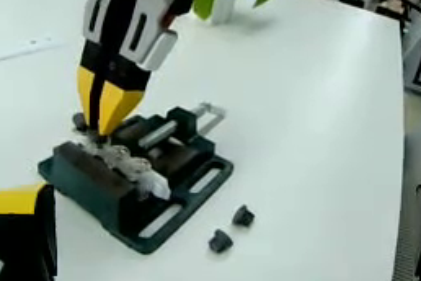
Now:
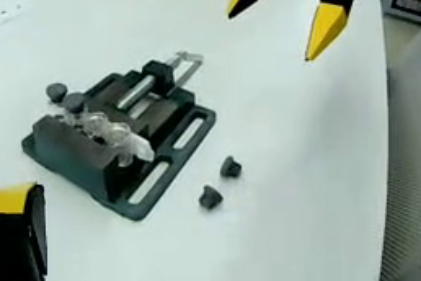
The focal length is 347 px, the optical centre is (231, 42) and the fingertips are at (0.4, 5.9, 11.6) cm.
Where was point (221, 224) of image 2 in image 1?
[229, 267]
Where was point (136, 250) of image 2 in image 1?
out of view
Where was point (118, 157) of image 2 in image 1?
[134, 191]
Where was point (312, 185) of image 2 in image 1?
[321, 239]
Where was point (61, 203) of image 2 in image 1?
[72, 228]
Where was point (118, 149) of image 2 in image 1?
[135, 183]
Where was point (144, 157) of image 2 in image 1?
[160, 195]
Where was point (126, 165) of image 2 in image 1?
[141, 200]
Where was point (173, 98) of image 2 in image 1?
[194, 145]
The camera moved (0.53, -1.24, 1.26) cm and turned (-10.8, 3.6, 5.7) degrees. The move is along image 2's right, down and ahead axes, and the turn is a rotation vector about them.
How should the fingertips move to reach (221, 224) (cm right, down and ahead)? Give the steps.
Same point in image 1: (229, 267)
Lens distortion: too large to triangulate
Depth ≈ 23.9 cm
Right of the camera ≈ -0.7 cm
Down from the camera ≈ 13.8 cm
From the fingertips = (right, down, depth) − fingertips = (-0.7, 13.8, 23.9) − (0.4, 5.9, 11.6) = (-1.1, 7.9, 12.3) cm
Would closing now pinch that exact spot? no
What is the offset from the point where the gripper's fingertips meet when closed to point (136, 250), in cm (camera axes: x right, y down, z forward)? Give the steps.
Same point in image 1: out of view, so can't triangulate
Depth ≈ 20.6 cm
Right of the camera ≈ -6.7 cm
Down from the camera ≈ 14.7 cm
From the fingertips = (right, down, depth) − fingertips = (-6.7, 14.7, 20.6) − (0.4, 5.9, 11.6) = (-7.1, 8.8, 9.0) cm
Would closing now pinch that exact spot? no
